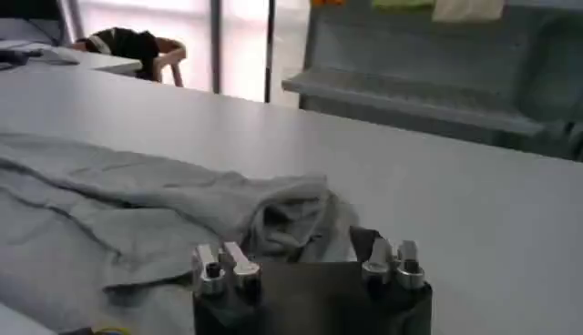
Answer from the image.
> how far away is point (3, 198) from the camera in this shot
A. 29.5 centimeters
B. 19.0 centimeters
A
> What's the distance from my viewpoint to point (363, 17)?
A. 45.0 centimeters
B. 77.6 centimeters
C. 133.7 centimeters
C
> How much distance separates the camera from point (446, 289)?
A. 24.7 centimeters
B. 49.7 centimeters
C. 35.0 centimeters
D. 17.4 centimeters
A
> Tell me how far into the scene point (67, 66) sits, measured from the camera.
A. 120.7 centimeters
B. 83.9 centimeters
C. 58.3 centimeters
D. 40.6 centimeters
B
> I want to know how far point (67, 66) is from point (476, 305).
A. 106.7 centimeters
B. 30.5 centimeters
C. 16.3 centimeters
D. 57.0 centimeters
A
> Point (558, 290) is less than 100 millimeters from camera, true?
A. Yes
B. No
B
